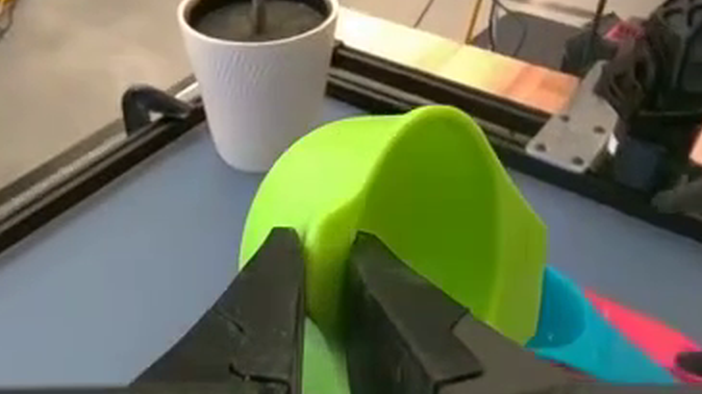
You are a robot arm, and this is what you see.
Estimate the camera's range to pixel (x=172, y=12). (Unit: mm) I'd estimate 2705 mm.
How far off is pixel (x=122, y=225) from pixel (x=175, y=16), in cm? Around 242.9 cm.
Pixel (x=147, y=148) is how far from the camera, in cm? It's 55.8 cm away.
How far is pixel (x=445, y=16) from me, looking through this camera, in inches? 107.2 in, roughly.
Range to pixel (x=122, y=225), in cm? Approximately 49.2 cm.
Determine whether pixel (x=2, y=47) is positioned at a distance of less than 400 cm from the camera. yes
